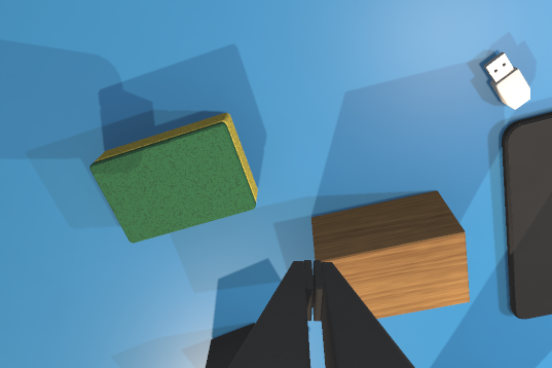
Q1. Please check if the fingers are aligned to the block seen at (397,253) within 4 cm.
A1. no

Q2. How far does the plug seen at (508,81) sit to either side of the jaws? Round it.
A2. 12 cm to the right to line up with the plug seen at (508,81).

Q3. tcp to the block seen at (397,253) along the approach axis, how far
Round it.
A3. 11 cm more.

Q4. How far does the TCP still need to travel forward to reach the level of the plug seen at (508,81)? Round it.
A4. About 16 cm, forward only.

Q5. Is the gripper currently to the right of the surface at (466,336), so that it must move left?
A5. no

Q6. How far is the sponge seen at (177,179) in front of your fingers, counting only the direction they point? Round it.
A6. 14 cm or so.

